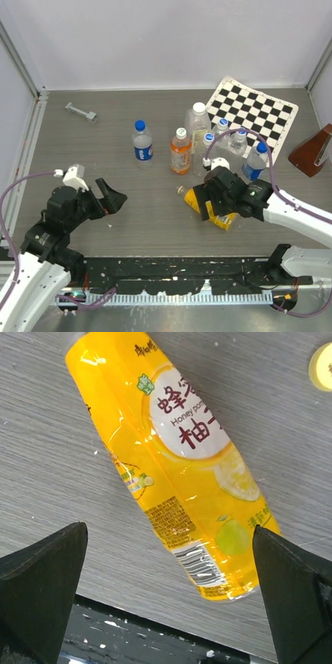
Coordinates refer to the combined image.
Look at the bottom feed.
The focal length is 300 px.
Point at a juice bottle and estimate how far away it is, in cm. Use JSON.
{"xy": [184, 464], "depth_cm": 16.7}
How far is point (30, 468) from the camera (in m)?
0.23
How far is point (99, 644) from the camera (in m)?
0.28
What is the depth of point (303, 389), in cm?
20.2
